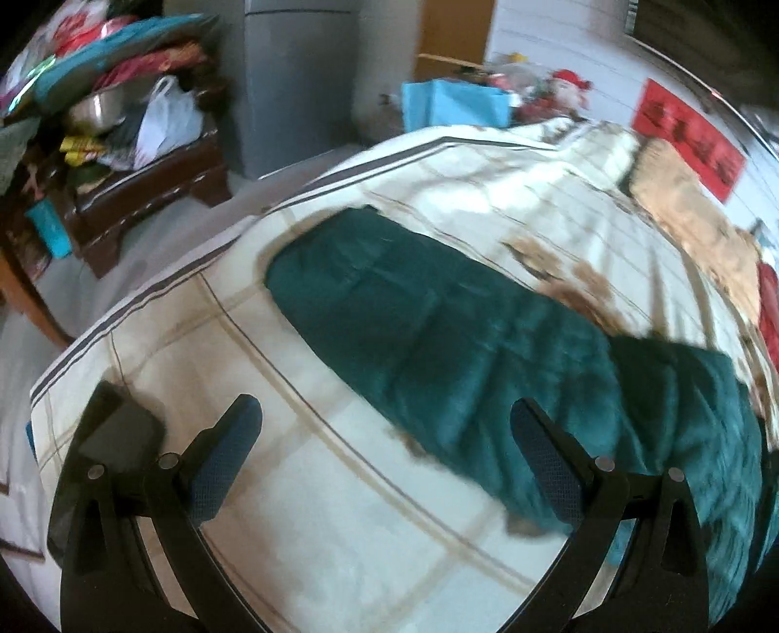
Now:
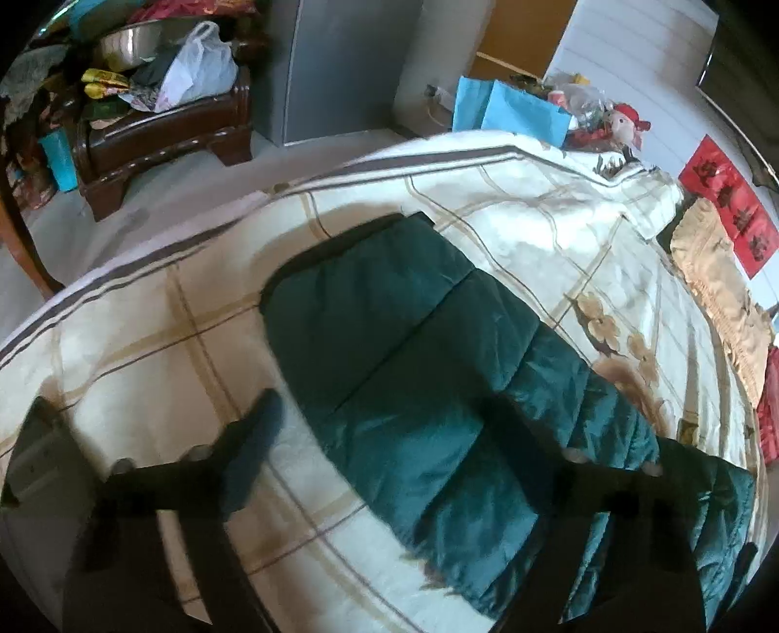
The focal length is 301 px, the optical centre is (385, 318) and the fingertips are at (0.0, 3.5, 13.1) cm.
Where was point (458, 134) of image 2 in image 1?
[399, 138]
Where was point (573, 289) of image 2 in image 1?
[507, 236]
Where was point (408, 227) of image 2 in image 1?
[356, 215]
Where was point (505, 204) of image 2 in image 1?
[441, 184]
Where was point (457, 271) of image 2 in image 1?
[392, 234]
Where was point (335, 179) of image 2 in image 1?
[304, 195]
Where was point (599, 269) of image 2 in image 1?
[538, 219]
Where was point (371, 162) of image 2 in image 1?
[329, 177]
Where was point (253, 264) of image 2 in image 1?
[257, 260]
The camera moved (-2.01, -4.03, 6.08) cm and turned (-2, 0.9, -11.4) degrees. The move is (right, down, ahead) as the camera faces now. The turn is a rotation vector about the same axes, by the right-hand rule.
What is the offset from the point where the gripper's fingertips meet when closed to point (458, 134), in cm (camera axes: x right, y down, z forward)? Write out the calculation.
In image 1: (399, 138)
Lens distortion: too large to triangulate
Depth ≈ 25.5 cm
Right of the camera ≈ 7.4 cm
Down from the camera ≈ -18.5 cm
From the fingertips = (right, down, depth) − fingertips = (7.4, -18.5, 25.5) − (0.0, 3.5, 13.1) = (7.4, -22.0, 12.4) cm
Between the fingers? no
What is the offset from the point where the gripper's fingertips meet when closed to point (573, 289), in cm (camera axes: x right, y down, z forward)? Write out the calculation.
In image 1: (507, 236)
Lens distortion: too large to triangulate
Depth ≈ 20.9 cm
Right of the camera ≈ 15.3 cm
Down from the camera ≈ -2.4 cm
From the fingertips = (right, down, depth) − fingertips = (15.3, -2.4, 20.9) − (0.0, 3.5, 13.1) = (15.3, -5.9, 7.8) cm
Between the fingers? no
